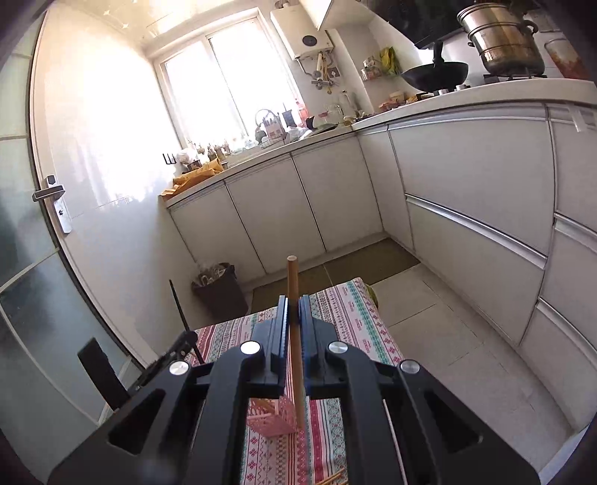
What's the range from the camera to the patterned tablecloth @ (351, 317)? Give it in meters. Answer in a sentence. The z-distance from the camera to the patterned tablecloth @ (351, 317) is 0.550 m.
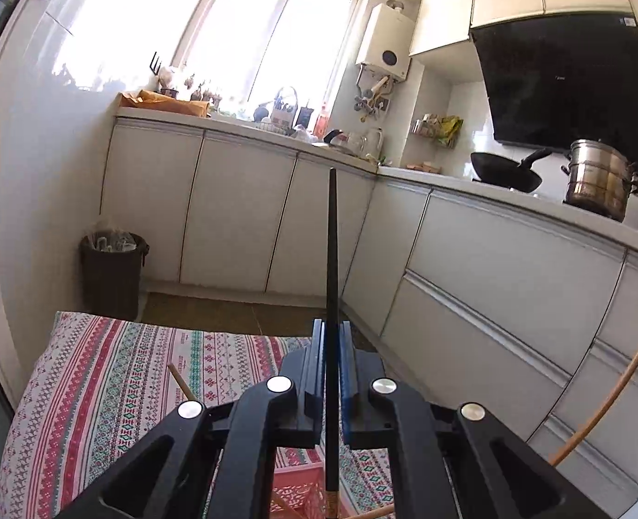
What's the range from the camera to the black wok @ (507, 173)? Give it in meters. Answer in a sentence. The z-distance from the camera to the black wok @ (507, 173) is 0.841 m.
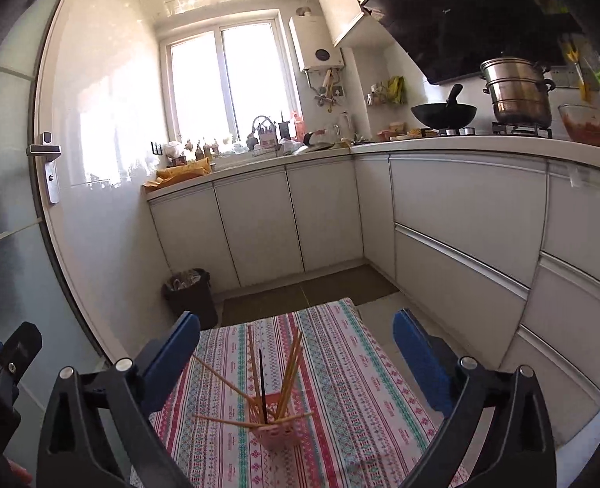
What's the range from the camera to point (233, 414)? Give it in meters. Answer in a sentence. The z-distance from the camera to point (233, 414) is 0.395 m.
